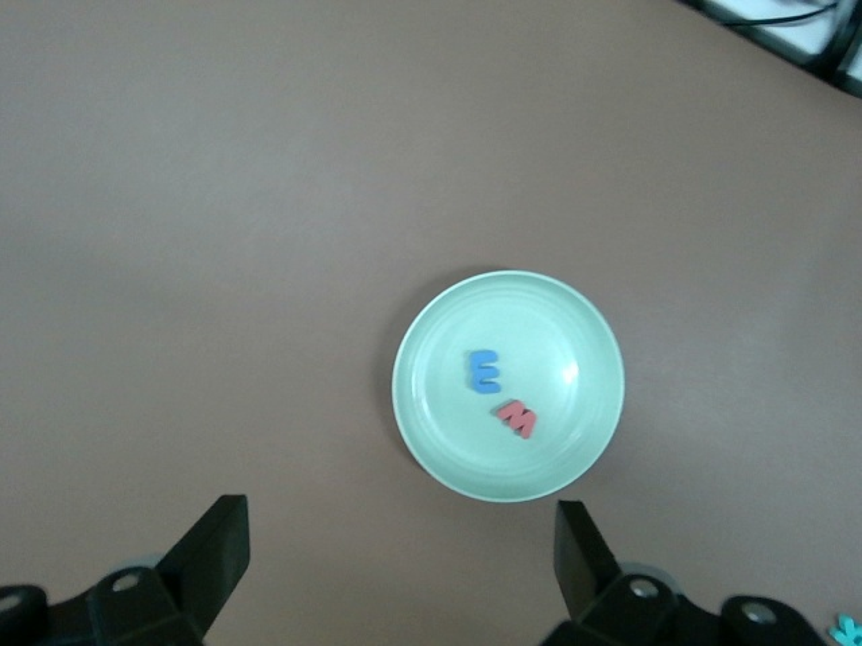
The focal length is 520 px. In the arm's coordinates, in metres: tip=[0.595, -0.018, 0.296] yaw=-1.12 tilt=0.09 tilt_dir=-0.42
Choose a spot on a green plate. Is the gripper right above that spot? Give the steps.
Green plate: pixel (445, 337)
Where the gripper would land: (401, 392)
Error right in the image ≈ 0.040 m
Error up in the image ≈ 0.045 m
Image right, in the arm's axes = (cos(yaw), sin(yaw)) = (cos(-1.12), sin(-1.12)) = (0.436, -0.900)
Image up, in the arm's axes = (-sin(yaw), cos(yaw)) = (0.900, 0.436)
Move = error right · image right + error up · image up = 0.040 · (0.436, -0.900) + 0.045 · (0.900, 0.436) = (0.058, -0.016) m
Goal = tip + move = (0.595, -0.018) + (0.058, -0.016) = (0.653, -0.034) m
Distance to move = √(0.058² + (-0.016)²) = 0.060 m
Lined up (within 0.02 m)? 0.060 ≥ 0.02, so no
